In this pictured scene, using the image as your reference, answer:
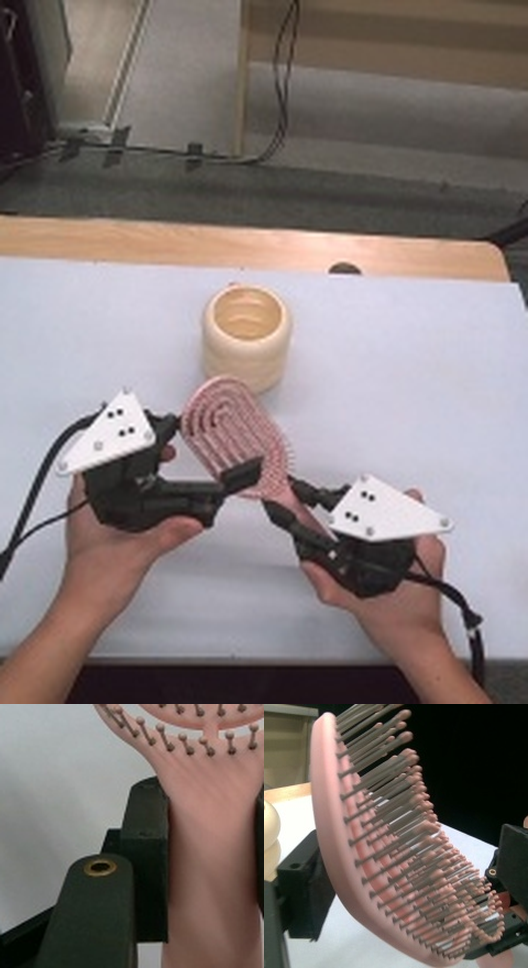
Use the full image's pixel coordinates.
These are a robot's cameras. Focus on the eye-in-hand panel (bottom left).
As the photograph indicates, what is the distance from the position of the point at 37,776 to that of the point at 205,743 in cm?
20.7

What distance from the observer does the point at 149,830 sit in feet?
0.263

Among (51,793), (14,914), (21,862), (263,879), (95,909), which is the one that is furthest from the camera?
(51,793)

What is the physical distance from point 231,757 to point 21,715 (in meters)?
0.286

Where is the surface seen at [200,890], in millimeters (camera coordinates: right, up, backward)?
(16, -13, -89)

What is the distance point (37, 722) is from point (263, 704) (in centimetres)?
27.3

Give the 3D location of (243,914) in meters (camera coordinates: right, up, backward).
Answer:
(0.027, -0.019, -0.090)

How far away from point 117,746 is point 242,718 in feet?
0.724

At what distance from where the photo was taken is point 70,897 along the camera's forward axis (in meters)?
0.069

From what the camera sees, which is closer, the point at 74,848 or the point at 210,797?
the point at 210,797

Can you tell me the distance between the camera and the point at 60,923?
0.063 m

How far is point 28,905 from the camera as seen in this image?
20.2 cm

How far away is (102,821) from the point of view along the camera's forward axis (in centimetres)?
24.4

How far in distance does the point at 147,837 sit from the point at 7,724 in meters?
0.287

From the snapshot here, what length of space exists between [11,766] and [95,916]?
0.802 ft

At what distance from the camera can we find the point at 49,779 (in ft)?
0.900

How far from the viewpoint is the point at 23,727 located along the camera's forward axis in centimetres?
32.2

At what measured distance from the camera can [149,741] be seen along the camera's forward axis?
9.1 cm

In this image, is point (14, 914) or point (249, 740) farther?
point (14, 914)

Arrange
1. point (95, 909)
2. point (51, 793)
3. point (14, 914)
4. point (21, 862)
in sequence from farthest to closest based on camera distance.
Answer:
point (51, 793) → point (21, 862) → point (14, 914) → point (95, 909)

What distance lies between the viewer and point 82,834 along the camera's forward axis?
237 mm

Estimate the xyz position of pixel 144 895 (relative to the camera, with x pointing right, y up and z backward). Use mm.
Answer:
(3, -12, -80)

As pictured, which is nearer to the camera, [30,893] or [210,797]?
[210,797]
